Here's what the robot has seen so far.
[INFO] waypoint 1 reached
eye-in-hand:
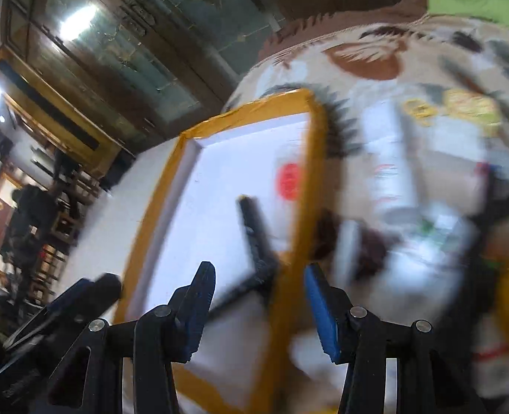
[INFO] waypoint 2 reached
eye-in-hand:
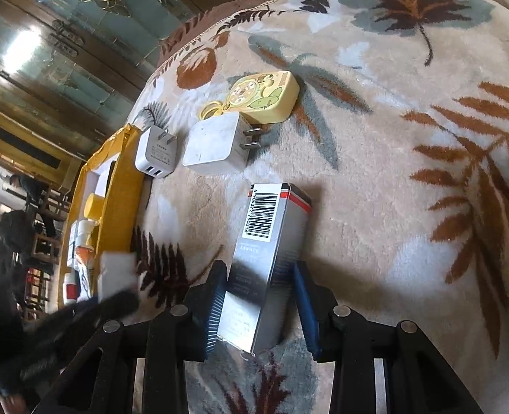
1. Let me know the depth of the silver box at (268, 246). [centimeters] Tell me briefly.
11.3cm.
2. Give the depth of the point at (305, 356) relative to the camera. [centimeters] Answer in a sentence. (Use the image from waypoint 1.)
I'd estimate 13.8cm.
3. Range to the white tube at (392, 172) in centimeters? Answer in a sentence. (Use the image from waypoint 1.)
The white tube at (392, 172) sits about 16.3cm away.
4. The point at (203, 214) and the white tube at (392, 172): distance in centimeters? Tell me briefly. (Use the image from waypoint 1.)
Somewhere around 21.8cm.
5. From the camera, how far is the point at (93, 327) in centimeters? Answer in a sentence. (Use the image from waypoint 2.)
It's 11.2cm away.
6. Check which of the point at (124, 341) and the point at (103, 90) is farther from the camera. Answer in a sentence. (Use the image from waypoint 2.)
The point at (103, 90) sits farther back.
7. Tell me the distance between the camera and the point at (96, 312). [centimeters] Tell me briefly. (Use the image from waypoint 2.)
Roughly 12.0cm from the viewpoint.
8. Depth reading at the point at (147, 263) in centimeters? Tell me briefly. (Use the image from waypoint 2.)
Roughly 21.1cm from the viewpoint.
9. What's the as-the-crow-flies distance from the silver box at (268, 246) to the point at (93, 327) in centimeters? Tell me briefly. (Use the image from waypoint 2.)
About 13.3cm, straight-line.
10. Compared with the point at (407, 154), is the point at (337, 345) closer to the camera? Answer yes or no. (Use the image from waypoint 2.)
Yes.
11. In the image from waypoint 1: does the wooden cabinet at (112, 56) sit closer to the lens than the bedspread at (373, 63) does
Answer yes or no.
No.
